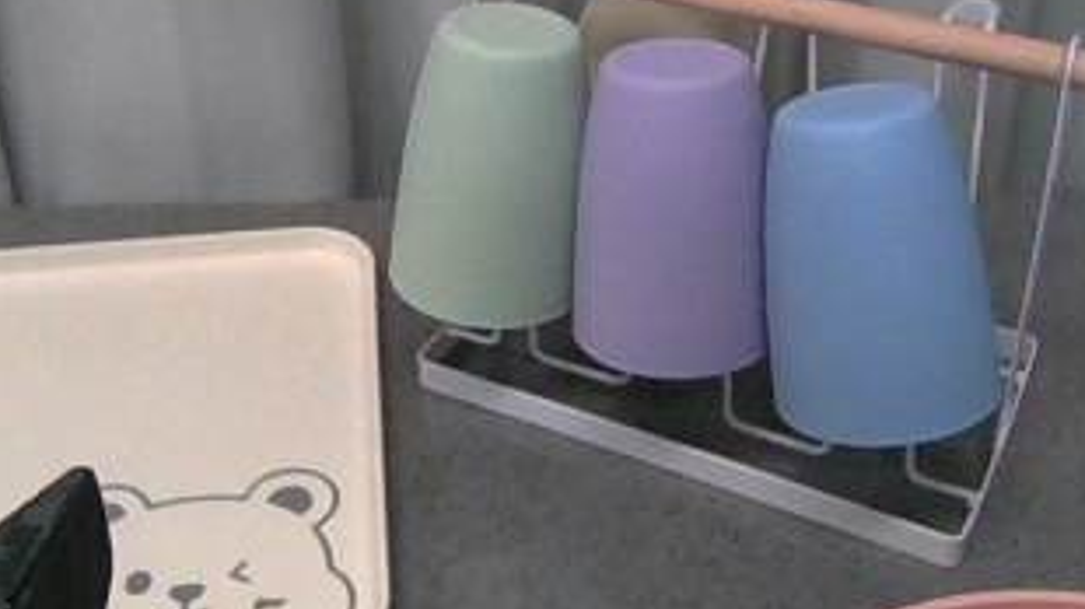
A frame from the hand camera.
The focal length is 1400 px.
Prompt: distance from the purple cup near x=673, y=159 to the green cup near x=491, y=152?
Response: 2.6 inches

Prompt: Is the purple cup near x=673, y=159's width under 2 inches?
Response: no

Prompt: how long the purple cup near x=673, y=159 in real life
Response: 4.6 inches

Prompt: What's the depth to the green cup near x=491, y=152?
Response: 19.2 inches

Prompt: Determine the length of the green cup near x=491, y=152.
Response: 4.7 inches

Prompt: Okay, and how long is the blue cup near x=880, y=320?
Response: 4.6 inches

